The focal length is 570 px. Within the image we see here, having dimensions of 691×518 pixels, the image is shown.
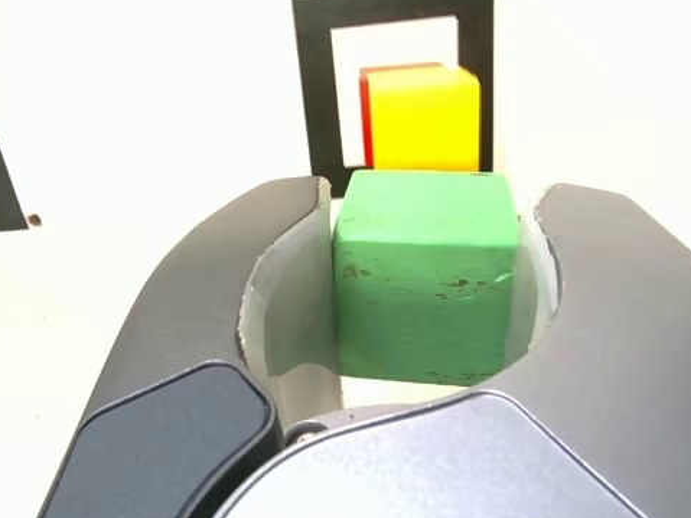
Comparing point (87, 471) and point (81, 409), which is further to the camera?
point (81, 409)

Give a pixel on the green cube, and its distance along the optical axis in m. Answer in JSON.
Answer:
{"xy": [426, 276], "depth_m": 0.114}

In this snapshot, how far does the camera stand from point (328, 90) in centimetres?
28.7

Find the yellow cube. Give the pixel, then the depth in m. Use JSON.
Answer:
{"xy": [421, 119], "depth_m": 0.214}

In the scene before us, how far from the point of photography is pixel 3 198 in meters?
0.314

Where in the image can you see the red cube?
(365,119)

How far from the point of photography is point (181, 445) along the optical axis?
0.065 meters

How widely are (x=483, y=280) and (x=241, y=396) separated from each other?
60 millimetres

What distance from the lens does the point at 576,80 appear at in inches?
11.21

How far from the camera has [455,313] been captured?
11.6 centimetres

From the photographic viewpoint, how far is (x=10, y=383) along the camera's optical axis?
0.372 m

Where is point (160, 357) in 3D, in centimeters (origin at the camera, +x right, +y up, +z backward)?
(-2.5, -1.3, -7.6)

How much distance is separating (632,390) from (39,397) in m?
0.402

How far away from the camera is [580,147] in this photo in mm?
300

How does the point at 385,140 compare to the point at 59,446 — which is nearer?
the point at 385,140

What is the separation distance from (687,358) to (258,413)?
5.0cm

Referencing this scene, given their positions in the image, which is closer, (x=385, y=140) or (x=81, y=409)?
(x=385, y=140)

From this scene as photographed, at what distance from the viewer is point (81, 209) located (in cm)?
31.7

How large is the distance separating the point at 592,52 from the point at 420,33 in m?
0.086

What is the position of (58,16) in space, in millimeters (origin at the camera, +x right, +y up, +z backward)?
(-144, 122, -271)
